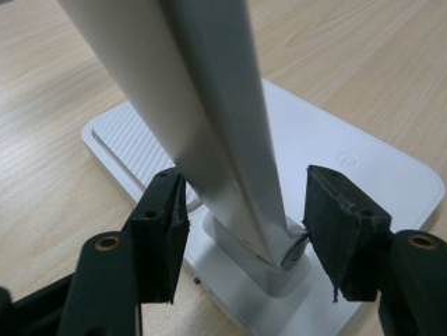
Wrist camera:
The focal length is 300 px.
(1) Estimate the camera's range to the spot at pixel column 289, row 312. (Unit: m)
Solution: ~0.11 metres.
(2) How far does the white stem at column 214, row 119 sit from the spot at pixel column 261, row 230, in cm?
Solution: ~4 centimetres.
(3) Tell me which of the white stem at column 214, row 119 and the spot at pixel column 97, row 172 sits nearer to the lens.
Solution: The white stem at column 214, row 119.
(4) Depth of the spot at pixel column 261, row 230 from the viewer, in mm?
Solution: ~73 millimetres.
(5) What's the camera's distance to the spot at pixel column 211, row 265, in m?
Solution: ~0.12 metres.
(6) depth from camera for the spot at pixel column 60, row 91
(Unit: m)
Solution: ~0.24 metres.
